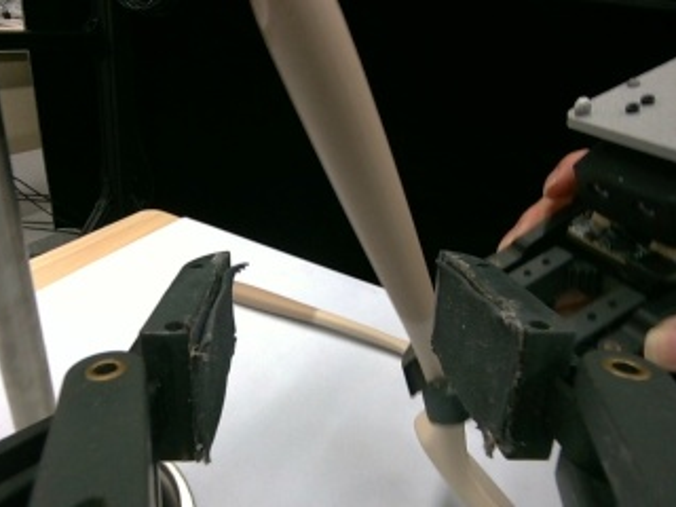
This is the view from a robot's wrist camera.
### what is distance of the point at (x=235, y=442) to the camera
13 in.

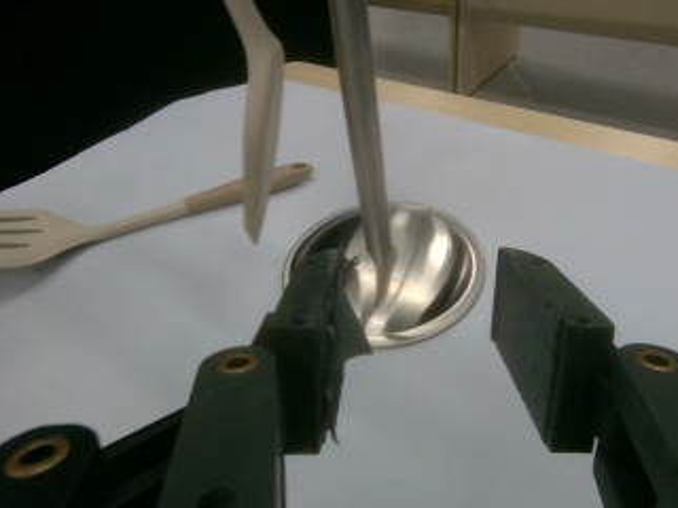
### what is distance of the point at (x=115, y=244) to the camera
16 in.

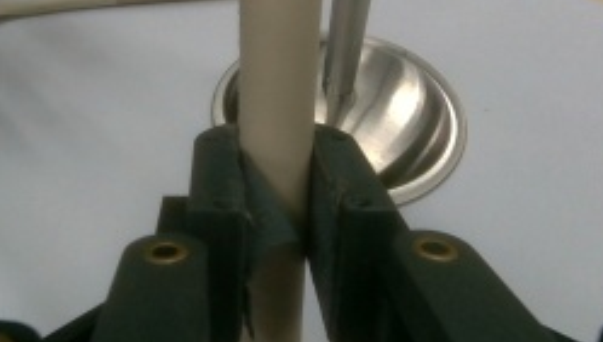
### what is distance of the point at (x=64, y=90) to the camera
12 in.

